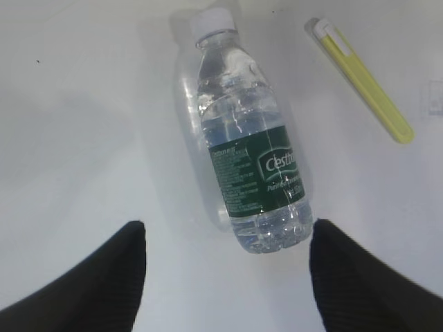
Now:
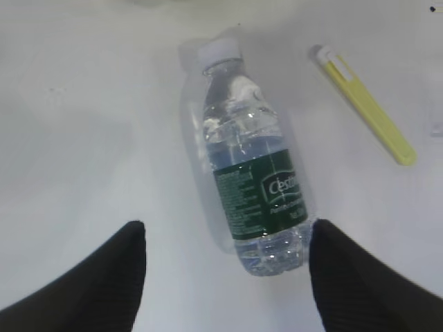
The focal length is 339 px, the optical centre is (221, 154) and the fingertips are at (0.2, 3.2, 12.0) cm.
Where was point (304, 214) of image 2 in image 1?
[301, 192]
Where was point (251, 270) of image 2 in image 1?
[248, 247]
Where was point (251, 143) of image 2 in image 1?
[247, 120]
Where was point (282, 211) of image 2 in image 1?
[279, 189]
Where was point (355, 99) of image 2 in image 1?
[353, 75]
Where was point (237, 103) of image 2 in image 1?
[232, 77]
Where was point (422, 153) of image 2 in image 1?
[420, 132]
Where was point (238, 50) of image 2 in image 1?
[232, 21]
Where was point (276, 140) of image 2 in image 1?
[273, 116]
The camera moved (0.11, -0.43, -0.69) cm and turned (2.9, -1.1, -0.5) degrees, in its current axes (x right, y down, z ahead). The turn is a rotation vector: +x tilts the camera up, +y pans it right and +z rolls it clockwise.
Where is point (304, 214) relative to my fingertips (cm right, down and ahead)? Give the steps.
In image 1: (301, 192)
Lens distortion: small
Without the rotation = (301, 192) rotated by (-2.9, 1.1, 0.5) degrees = (308, 210)
Shift in x = 308 - 304 = 4 px, too small to triangulate
Depth by eye ≈ 24.4 cm
Right of the camera = (x - centre x) × depth / focal length = (304 - 221) × 24.4 / 339 = 6.0 cm
Down from the camera = (y - centre y) × depth / focal length = (214 - 154) × 24.4 / 339 = 4.3 cm
Offset = (right, down, depth) - fingertips = (6.0, 4.3, 24.4) - (0.2, 3.2, 12.0) = (5.8, 1.1, 12.4) cm
Is that point where the fingertips would close? no
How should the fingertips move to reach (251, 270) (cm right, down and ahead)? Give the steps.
In image 1: (248, 247)
Lens distortion: small
Without the rotation = (248, 247) rotated by (-2.9, 1.1, 0.5) degrees = (254, 266)
Shift in y = 266 - 270 = -4 px, too small to triangulate
Depth by eye ≈ 24.5 cm
Right of the camera = (x - centre x) × depth / focal length = (251 - 221) × 24.5 / 339 = 2.2 cm
Down from the camera = (y - centre y) × depth / focal length = (270 - 154) × 24.5 / 339 = 8.4 cm
Offset = (right, down, depth) - fingertips = (2.2, 8.4, 24.5) - (0.2, 3.2, 12.0) = (2.0, 5.2, 12.5) cm
Is that point where the fingertips would close? no
